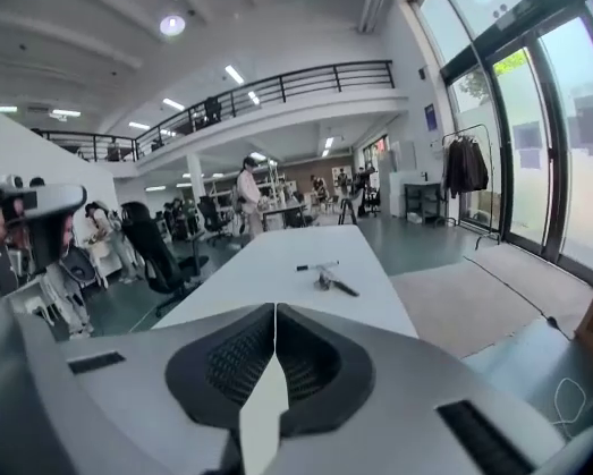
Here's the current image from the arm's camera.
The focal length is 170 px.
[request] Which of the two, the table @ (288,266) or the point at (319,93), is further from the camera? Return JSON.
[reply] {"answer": "point at (319,93)"}
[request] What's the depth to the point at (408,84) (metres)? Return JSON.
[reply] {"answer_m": 2.451}
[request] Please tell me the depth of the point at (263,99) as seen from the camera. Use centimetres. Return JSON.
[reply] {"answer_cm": 335.0}
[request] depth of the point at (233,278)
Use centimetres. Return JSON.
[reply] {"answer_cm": 58.0}
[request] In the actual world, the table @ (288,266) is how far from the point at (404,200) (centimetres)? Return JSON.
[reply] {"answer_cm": 396.5}
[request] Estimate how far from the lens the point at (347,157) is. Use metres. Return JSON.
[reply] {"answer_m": 6.151}
